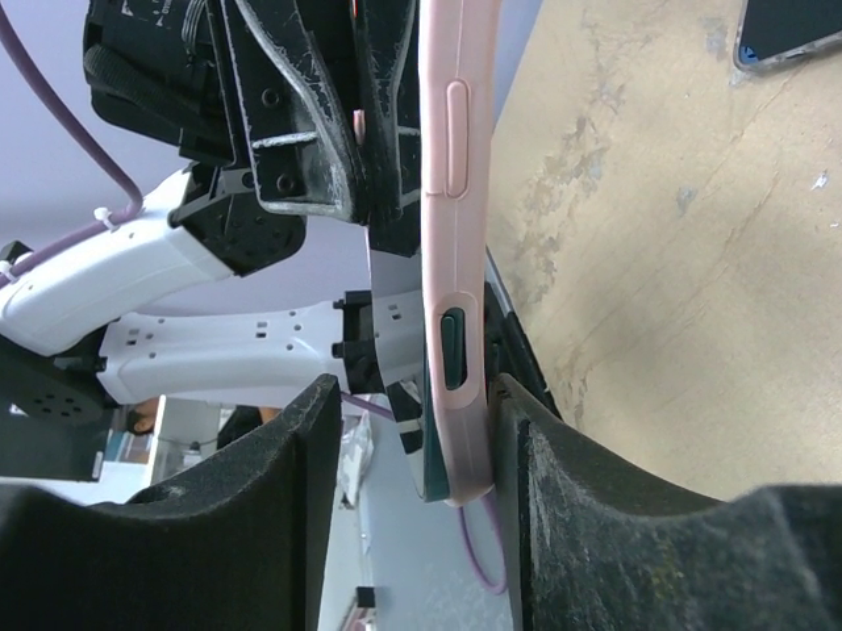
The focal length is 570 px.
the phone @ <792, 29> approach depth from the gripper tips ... 19 centimetres
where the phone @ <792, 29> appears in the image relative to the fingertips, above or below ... Above
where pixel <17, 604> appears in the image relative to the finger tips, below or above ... Below
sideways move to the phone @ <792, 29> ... Right: 17 centimetres
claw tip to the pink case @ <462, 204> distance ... 6 centimetres
